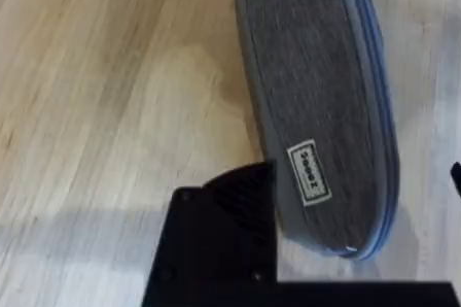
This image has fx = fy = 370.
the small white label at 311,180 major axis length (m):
0.037
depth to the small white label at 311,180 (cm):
22.2
